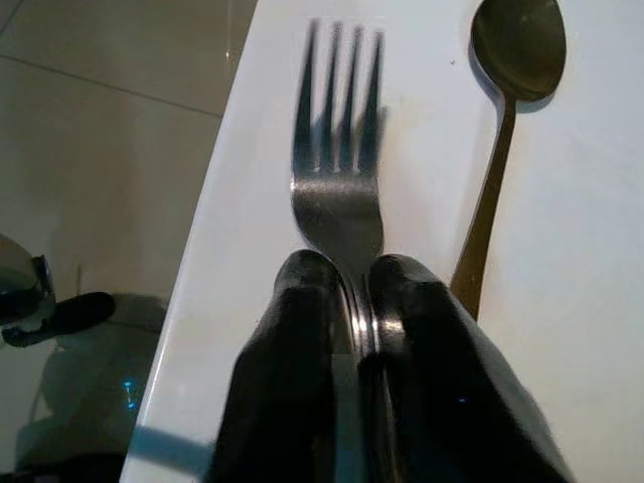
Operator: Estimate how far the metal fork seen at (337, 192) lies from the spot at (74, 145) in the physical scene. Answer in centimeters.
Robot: 93.2 centimeters
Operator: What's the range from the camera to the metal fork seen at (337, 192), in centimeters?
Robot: 12.3 centimeters
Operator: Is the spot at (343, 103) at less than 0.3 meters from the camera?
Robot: yes
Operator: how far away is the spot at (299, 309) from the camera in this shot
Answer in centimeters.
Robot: 8.2 centimeters
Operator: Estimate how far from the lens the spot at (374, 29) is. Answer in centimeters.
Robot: 13.8 centimeters
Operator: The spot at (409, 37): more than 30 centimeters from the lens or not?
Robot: no
